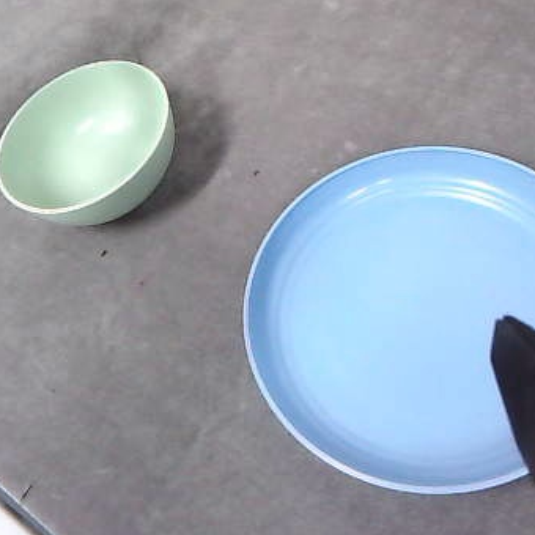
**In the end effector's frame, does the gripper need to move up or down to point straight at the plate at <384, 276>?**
Down.

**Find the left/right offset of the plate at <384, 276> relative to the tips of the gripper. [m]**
Right by 0.090m.

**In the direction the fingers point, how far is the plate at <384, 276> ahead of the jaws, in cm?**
26.4cm.

